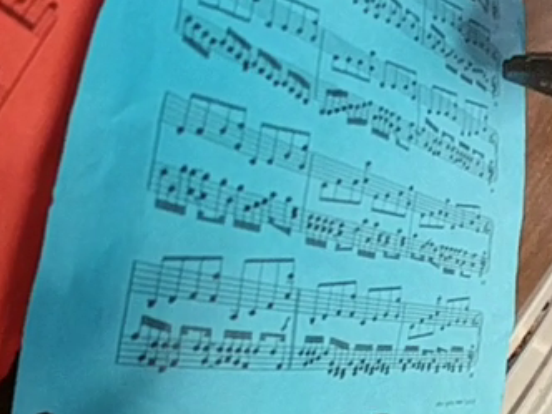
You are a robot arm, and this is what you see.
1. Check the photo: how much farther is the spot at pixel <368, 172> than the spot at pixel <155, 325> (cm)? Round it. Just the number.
5
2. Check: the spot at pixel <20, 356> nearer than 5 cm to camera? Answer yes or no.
No
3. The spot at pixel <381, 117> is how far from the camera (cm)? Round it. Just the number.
18
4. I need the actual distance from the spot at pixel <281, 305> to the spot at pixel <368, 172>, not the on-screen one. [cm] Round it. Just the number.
5
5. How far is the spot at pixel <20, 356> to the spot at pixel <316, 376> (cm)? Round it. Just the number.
9
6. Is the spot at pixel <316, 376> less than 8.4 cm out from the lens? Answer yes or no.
No
